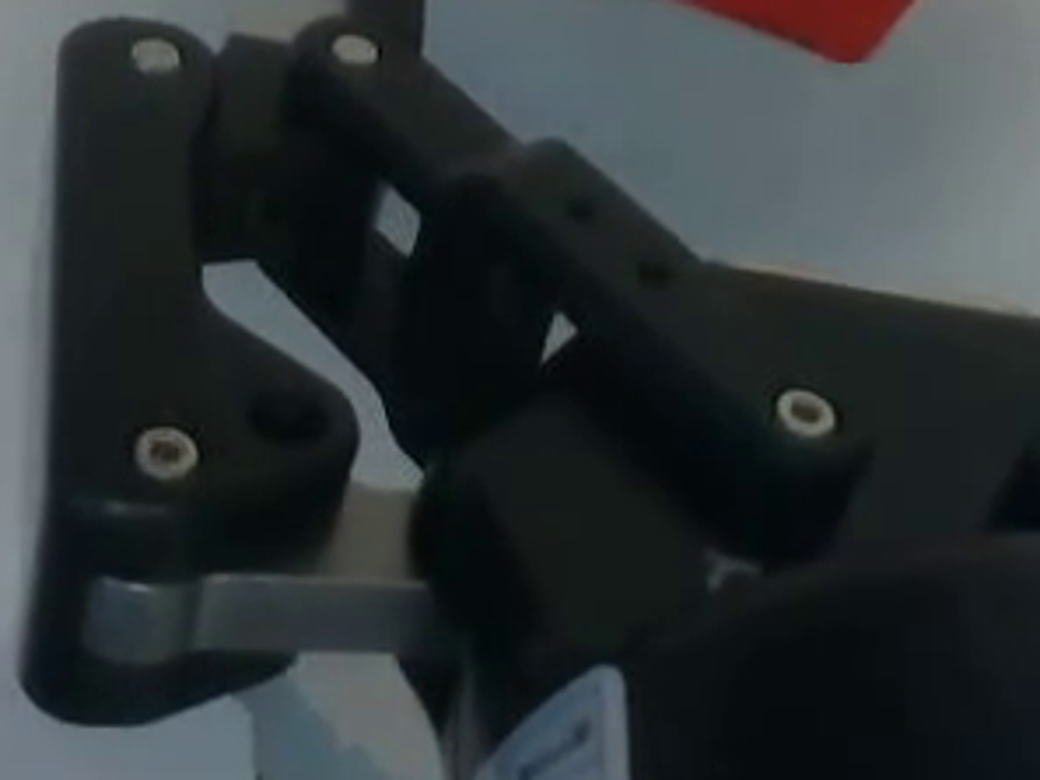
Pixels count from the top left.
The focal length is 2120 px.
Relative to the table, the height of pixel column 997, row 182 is zero millimetres.
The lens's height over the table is two hundred sixty millimetres.
